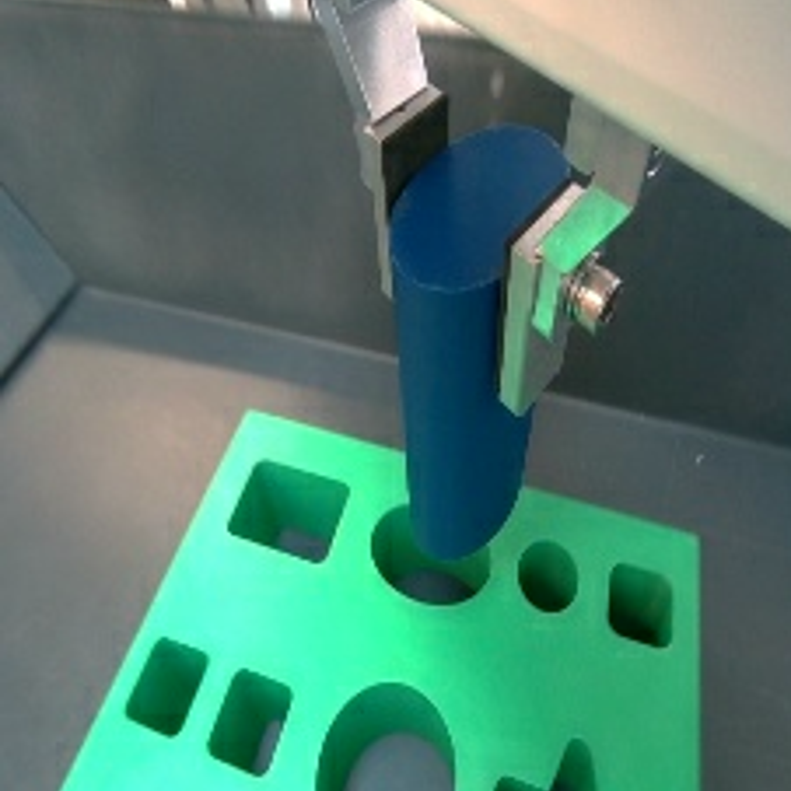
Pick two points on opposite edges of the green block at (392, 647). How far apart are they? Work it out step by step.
Actual span ≈ 23.6 cm
Edges: (134, 647), (698, 647)
Span in the image = 698 - 134 = 564 px
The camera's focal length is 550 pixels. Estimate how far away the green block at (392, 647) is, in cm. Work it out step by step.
Distance from the camera = focal length * actual span / span in the image = 550 * 23.6 / 564 = 23.0 cm
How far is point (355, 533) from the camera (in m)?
0.254
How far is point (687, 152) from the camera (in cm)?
7.2
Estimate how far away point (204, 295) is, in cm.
39.7
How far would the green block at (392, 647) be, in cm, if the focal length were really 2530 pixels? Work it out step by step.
Distance from the camera = focal length * actual span / span in the image = 2530 * 23.6 / 564 = 105.9 cm
